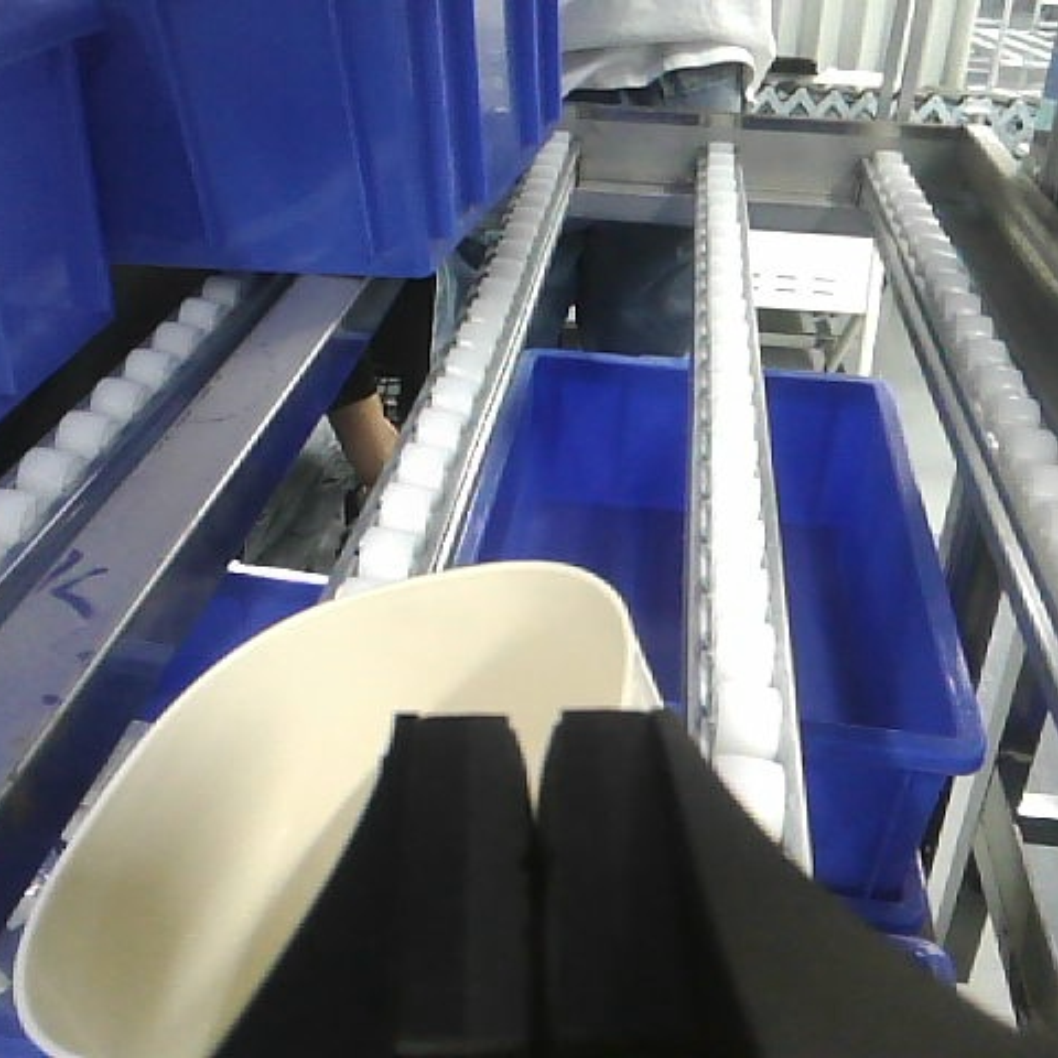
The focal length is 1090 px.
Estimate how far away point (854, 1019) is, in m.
0.067
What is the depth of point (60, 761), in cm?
33.1
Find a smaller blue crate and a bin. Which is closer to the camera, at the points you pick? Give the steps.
Smaller blue crate: at (276, 133), depth ≈ 57.5 cm
Bin: at (197, 860), depth ≈ 26.7 cm
Comparison: 26.7 < 57.5
Answer: bin
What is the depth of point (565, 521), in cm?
105.4
